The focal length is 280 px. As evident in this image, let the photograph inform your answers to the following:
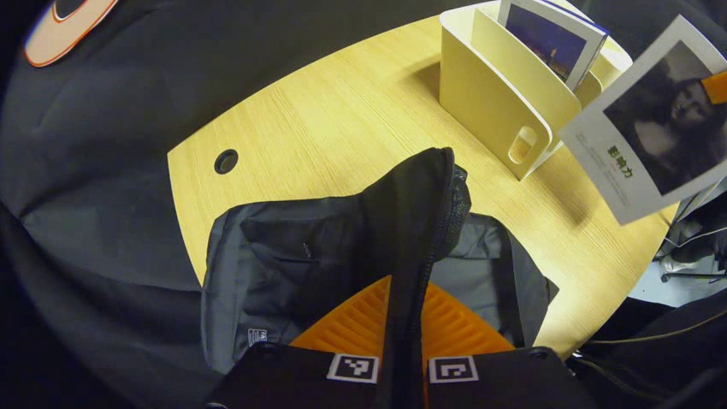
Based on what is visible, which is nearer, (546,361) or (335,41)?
(546,361)

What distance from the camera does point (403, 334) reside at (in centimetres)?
9.6

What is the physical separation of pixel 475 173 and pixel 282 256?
31.0 centimetres

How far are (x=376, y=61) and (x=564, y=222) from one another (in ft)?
1.685

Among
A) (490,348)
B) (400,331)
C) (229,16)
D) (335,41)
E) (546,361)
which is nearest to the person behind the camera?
(546,361)

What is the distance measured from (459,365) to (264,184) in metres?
0.441

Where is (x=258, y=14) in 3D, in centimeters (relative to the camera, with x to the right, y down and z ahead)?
(-20.0, -36.0, 34.0)

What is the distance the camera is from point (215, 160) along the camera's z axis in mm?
492

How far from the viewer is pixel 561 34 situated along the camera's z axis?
21.8 cm

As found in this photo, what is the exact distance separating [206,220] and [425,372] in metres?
0.486

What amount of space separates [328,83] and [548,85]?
417 millimetres

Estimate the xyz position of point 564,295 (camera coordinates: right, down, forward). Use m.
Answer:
(0.283, 0.164, 0.302)

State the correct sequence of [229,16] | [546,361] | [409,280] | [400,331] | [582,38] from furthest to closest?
[229,16]
[582,38]
[409,280]
[400,331]
[546,361]

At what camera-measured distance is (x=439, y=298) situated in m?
0.119

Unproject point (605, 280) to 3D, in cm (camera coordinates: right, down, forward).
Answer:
(37.1, 15.4, 29.0)

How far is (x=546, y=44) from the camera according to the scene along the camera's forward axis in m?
0.253

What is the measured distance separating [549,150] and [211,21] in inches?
24.62

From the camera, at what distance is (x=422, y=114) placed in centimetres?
44.7

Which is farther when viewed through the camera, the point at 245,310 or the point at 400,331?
the point at 245,310

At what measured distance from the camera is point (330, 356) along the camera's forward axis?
75 mm

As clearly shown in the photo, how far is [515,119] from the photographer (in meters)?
0.295

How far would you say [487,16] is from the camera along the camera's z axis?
0.280 m

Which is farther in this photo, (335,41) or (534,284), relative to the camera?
(335,41)
